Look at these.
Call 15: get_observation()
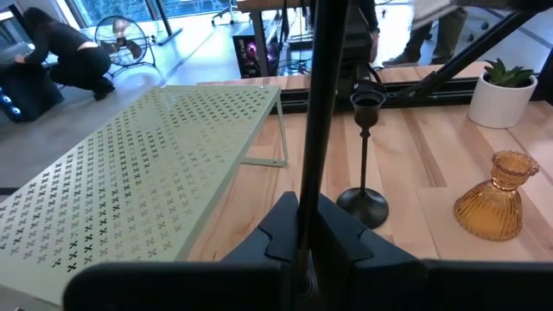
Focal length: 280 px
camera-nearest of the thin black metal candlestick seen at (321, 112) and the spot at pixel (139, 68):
the thin black metal candlestick seen at (321, 112)
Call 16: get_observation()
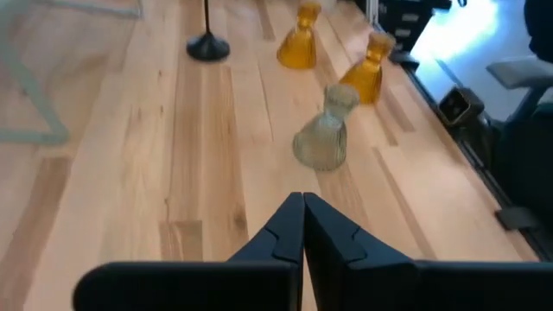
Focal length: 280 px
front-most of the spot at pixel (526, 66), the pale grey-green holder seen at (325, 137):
the pale grey-green holder seen at (325, 137)
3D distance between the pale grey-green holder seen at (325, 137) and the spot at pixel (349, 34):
0.36 m
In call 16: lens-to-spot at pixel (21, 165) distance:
0.29 m
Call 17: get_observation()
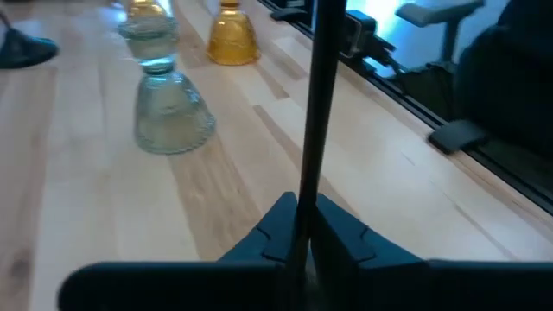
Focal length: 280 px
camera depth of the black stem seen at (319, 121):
0.07 m
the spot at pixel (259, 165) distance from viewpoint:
0.23 m
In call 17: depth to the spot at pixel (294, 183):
0.22 m
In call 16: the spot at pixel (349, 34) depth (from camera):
0.59 m
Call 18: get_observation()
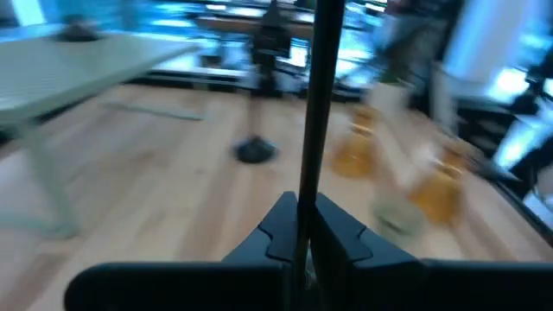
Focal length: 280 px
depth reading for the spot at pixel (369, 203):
0.38 m
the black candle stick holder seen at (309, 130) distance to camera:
0.08 m
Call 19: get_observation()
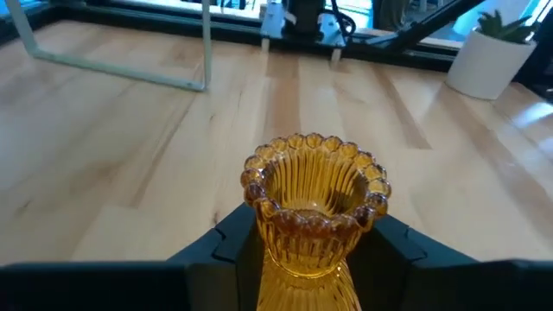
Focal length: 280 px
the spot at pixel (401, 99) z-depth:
0.36 m
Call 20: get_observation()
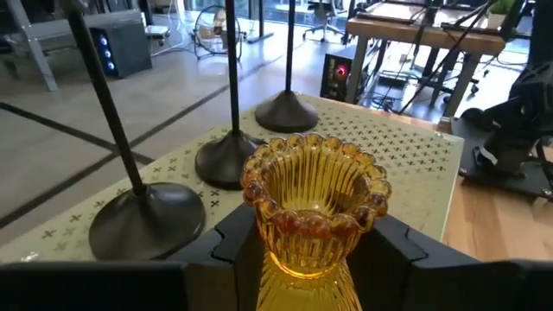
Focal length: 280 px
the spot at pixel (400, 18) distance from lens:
1.55 m
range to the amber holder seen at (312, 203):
0.10 m
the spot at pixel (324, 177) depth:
0.10 m
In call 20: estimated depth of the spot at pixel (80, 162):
1.83 m
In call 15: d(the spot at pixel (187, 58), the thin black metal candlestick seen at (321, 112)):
3.82 m
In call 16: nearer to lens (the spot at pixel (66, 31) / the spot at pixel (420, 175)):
the spot at pixel (420, 175)
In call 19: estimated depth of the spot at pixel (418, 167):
0.26 m
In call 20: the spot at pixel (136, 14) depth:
3.17 m
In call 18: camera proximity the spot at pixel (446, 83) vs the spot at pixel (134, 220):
the spot at pixel (134, 220)
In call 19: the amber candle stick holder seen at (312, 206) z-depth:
0.10 m
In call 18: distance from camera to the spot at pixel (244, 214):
0.34 m
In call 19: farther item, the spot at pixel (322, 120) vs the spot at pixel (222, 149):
the spot at pixel (322, 120)
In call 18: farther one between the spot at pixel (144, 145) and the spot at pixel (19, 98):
the spot at pixel (144, 145)
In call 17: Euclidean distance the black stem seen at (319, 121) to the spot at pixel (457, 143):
0.23 m
